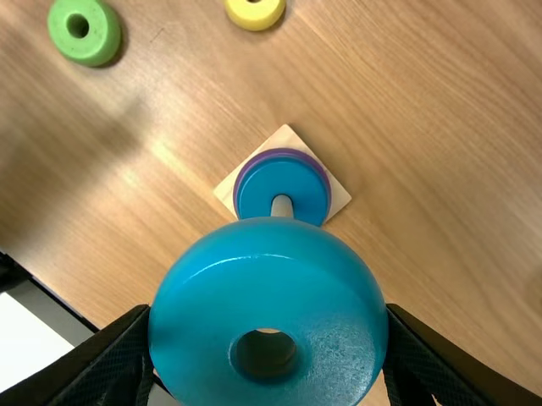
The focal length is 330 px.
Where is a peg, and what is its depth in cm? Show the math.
Location: (282, 206)
Edge pixels: (272, 205), (292, 206)
Apparent size = √((292 - 272)² + (206 - 205)²) = 20 px
Physical size ≈ 1.4 cm
Depth = focal length × physical size / apparent size = 330 × 1.4 / 20 = 23.1 cm
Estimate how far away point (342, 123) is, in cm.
28.0
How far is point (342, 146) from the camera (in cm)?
28.4
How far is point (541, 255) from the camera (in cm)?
29.9
